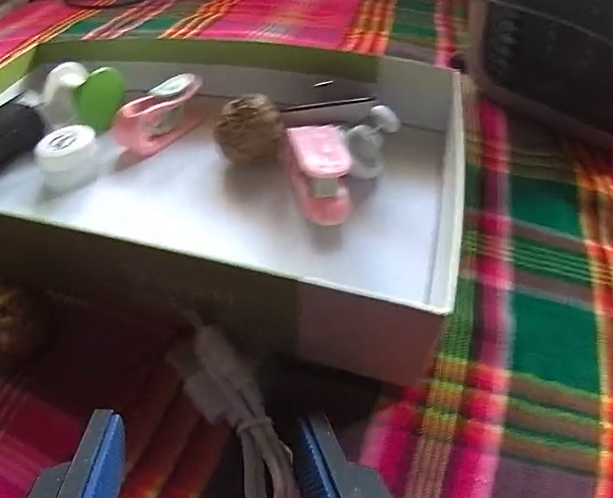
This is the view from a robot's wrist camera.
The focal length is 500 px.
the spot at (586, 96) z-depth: 0.22 m.
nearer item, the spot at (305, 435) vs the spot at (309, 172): The spot at (305, 435).
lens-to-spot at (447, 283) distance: 0.12 m.
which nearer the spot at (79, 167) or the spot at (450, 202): The spot at (450, 202).
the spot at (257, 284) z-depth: 0.12 m.
